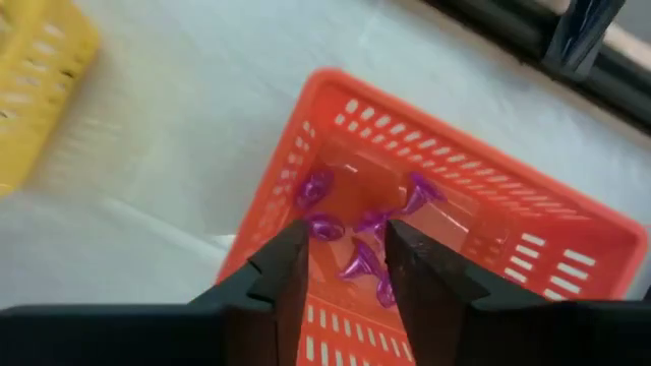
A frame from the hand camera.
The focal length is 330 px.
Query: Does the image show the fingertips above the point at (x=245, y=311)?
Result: yes
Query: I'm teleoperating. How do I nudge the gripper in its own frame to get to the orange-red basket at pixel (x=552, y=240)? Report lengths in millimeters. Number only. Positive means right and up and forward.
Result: [+105, -30, +49]
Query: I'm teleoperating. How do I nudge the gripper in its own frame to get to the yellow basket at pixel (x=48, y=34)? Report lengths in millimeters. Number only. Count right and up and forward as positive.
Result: [-109, +64, +32]
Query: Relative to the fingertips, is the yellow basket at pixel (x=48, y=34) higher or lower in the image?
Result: higher
